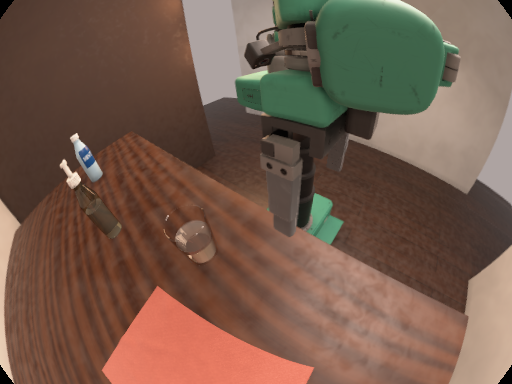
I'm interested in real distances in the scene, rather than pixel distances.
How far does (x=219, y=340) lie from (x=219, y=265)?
135 millimetres

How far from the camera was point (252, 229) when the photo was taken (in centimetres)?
36.5

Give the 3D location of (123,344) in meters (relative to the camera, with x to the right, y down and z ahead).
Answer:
(-0.237, 0.273, 0.191)

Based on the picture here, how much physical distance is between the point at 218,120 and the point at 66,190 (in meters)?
2.486

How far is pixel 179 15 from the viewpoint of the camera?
93.3cm

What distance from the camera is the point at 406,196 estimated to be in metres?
1.276

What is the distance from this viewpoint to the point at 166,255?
1.095 feet

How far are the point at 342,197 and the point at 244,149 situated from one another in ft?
3.797

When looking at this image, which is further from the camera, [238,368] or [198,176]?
[198,176]

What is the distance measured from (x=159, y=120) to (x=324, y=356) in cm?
167.0

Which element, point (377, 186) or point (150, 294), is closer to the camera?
point (150, 294)

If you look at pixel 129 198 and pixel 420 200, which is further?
pixel 420 200

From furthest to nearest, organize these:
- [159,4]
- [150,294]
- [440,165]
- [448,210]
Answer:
[440,165] → [448,210] → [159,4] → [150,294]

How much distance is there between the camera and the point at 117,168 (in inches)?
24.68

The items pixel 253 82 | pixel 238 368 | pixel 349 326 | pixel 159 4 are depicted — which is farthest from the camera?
pixel 159 4

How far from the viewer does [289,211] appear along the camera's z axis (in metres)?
0.135

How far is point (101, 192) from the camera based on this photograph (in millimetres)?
521

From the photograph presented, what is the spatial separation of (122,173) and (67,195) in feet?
1.244

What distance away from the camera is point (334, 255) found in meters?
0.302

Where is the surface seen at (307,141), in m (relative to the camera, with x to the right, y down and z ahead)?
(0.178, -0.174, 0.610)

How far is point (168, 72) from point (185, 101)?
1.038 ft

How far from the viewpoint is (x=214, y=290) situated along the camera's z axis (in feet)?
0.916

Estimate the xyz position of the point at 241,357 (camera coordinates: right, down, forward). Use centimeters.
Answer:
(-2.1, 24.0, 19.4)
